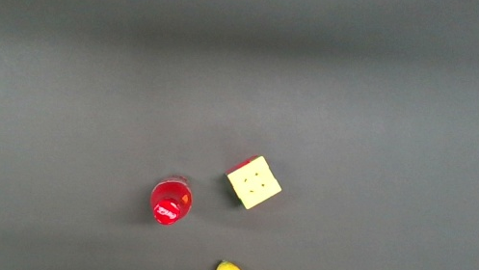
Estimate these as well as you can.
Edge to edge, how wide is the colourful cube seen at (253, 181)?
About 57 millimetres

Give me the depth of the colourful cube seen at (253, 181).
About 520 millimetres

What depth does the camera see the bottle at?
About 424 millimetres

